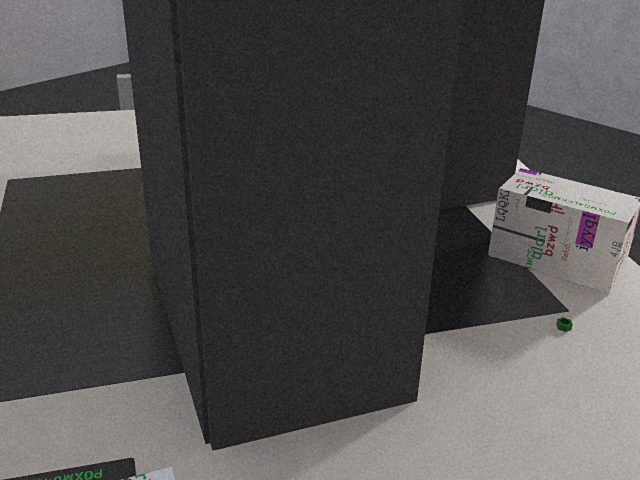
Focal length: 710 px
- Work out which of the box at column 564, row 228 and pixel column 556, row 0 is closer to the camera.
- The box at column 564, row 228, it seems.
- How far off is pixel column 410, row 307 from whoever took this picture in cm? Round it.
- 53 centimetres.
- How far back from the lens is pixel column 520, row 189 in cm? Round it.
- It's 74 centimetres away.
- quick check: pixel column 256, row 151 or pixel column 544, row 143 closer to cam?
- Pixel column 256, row 151 sits closer.
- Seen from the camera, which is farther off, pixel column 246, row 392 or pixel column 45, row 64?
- Probably pixel column 45, row 64.
